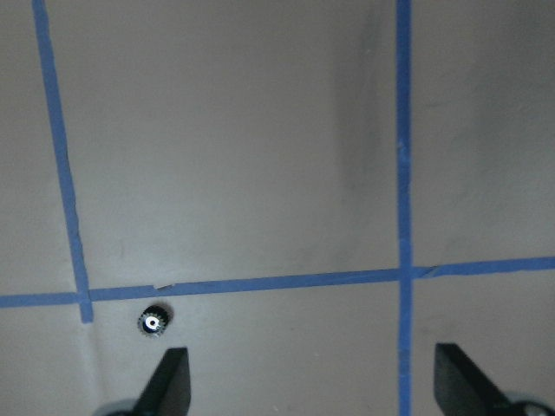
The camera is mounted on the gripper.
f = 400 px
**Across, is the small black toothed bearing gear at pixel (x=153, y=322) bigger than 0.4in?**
yes

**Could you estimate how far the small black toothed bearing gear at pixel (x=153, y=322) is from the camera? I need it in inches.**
12.3

